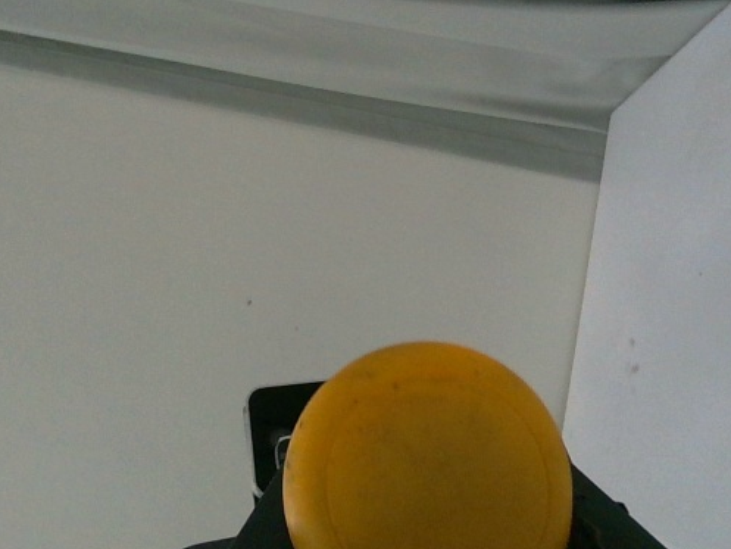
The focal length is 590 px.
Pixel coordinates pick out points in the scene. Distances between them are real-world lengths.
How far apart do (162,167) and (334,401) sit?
76.3 centimetres

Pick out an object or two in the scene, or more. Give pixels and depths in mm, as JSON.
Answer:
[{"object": "button", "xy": [430, 495], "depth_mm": 67}]

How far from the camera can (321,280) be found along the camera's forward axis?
29.97 inches

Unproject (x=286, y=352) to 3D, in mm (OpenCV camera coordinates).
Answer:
(-102, 101, 749)

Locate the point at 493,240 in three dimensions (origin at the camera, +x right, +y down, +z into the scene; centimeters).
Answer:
(16.7, -4.3, 77.5)

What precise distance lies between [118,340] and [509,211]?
1.764ft

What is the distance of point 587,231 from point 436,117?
250 millimetres

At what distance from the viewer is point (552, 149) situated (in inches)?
31.14

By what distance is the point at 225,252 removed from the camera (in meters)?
0.762

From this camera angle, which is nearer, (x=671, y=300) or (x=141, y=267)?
(x=671, y=300)

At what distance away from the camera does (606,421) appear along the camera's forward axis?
24.81 inches

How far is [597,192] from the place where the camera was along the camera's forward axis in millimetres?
787

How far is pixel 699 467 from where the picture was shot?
46.0 centimetres

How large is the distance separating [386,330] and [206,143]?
0.341 metres

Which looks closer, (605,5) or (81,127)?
(605,5)

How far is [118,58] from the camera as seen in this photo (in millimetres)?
778

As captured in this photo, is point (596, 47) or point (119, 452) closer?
point (596, 47)

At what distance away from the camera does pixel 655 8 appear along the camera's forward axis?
0.554m
